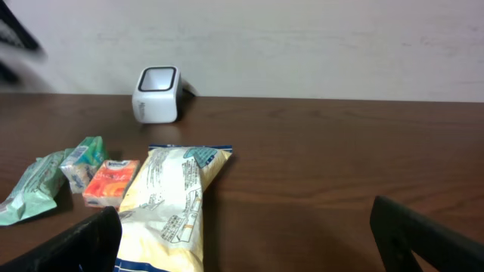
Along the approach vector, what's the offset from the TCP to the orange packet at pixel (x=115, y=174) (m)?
Approximately 0.204 m
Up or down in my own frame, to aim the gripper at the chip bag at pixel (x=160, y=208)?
Down
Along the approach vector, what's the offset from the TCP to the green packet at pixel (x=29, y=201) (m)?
Approximately 0.158 m
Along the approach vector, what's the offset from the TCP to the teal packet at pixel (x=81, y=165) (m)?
Approximately 0.204 m
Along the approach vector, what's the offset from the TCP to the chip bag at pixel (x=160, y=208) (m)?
Approximately 0.135 m
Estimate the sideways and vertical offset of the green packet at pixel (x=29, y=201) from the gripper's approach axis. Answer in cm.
Left: 25.3 cm, down: 12.2 cm
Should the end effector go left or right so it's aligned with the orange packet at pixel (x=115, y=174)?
Left
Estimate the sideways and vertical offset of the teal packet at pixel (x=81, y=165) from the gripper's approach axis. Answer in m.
Left: 0.212 m, down: 0.099 m
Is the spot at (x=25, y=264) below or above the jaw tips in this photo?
Below
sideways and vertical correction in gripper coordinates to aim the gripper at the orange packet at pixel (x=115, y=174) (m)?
Left: 0.169 m, down: 0.115 m
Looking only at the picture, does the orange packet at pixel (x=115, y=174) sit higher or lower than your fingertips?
Higher
